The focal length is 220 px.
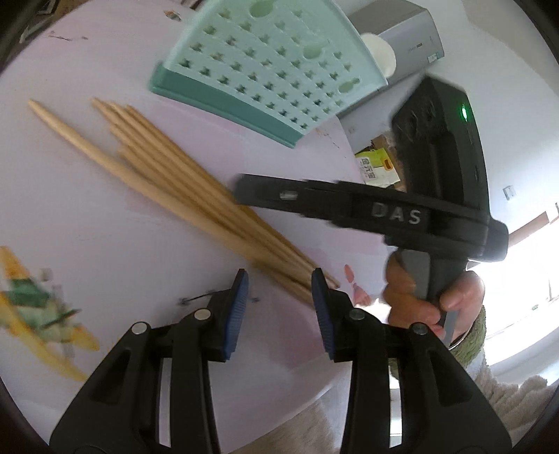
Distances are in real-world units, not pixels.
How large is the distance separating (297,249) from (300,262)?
0.011 meters

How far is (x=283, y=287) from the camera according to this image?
0.142 metres

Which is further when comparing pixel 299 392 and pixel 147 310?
pixel 299 392

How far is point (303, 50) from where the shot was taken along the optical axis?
0.377 feet

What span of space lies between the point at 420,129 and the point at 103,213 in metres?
0.183

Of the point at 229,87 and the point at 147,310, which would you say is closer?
the point at 147,310

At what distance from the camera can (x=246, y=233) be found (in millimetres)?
132

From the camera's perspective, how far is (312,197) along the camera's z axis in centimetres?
9.2

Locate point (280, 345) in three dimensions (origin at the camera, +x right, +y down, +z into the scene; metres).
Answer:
(-0.001, 0.078, 0.120)

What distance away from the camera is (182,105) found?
0.136m

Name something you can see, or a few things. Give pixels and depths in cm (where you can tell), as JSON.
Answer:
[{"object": "fridge", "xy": [405, 31]}, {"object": "white spoon", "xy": [378, 58], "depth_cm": 13.9}, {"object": "green caddy", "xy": [273, 66], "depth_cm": 12.5}, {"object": "pink table", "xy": [87, 227]}]

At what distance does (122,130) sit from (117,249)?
0.070 meters

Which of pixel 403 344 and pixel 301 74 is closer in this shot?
pixel 403 344

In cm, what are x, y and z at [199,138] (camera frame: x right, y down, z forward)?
(-5.9, -6.1, 13.9)

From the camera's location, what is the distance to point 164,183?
10.3cm

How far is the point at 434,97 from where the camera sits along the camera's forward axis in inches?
3.26

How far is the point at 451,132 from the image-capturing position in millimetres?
78

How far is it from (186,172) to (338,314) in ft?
0.356
